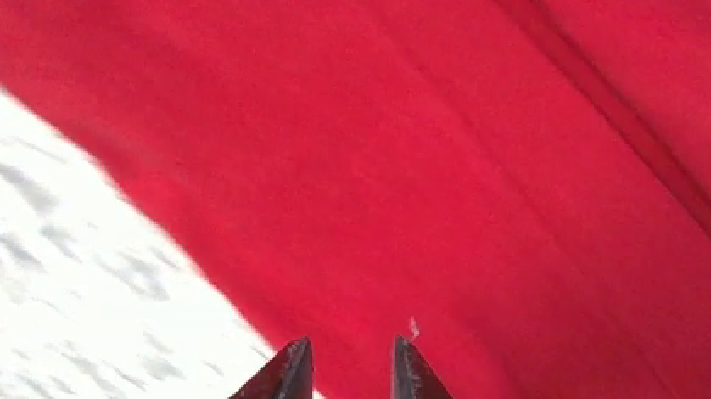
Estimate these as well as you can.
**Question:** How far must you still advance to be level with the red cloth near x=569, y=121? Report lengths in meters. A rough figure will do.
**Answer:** 0.07 meters.

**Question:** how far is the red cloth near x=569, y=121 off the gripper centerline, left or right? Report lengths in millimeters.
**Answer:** Right by 59 millimeters.

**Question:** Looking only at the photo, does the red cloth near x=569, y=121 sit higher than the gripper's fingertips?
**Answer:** Yes.

